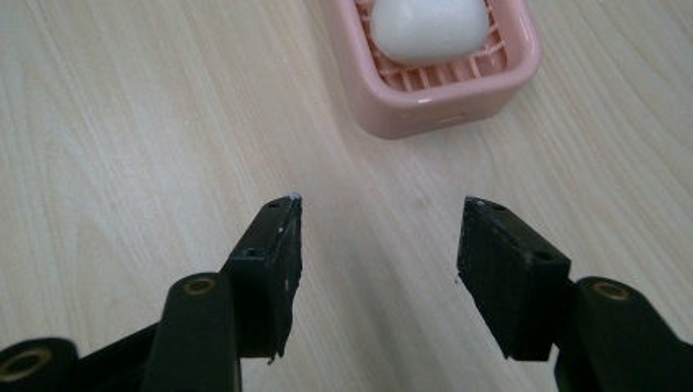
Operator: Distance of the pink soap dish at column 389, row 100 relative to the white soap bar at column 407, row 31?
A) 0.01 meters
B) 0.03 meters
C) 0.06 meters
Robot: B)
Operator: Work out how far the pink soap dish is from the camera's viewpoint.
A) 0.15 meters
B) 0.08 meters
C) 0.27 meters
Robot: A)
